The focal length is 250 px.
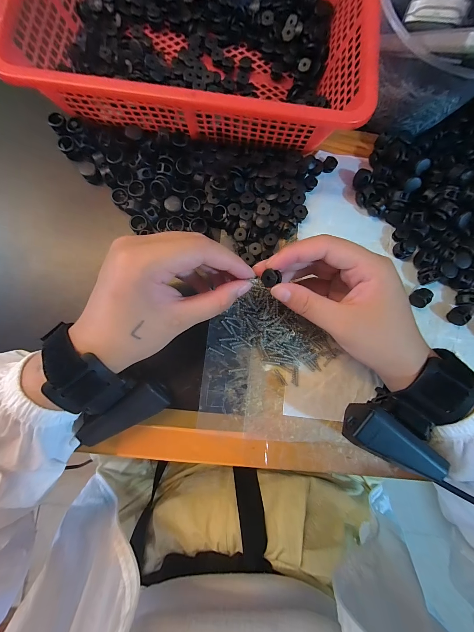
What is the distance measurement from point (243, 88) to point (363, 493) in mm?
559

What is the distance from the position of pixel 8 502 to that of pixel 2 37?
1.120 feet

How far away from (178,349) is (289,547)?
0.269 m

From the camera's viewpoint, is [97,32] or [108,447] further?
[97,32]

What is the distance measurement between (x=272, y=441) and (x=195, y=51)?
0.400 m

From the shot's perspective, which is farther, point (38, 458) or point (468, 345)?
point (468, 345)

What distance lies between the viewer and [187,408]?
23.0 cm

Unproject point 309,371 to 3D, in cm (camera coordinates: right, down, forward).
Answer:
(6.9, 5.2, 23.9)

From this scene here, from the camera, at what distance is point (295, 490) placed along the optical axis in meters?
0.327

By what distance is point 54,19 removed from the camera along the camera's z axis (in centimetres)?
22.8

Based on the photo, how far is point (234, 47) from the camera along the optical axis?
0.274m

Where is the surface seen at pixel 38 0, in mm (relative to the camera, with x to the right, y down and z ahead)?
(-169, -268, 214)

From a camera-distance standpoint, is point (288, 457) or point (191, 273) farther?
point (288, 457)

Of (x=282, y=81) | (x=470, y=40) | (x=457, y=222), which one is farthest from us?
(x=282, y=81)

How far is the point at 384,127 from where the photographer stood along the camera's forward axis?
0.265 meters

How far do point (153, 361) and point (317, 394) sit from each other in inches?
6.06

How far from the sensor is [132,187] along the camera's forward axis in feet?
0.773

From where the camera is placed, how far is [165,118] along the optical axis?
230mm

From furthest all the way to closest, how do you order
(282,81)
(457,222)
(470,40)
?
(282,81) > (457,222) > (470,40)

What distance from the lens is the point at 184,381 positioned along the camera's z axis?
9.15 inches

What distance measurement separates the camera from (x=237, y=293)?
184 mm

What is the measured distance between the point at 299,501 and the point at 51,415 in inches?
11.83

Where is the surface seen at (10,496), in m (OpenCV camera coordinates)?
(-0.158, 0.126, 0.176)
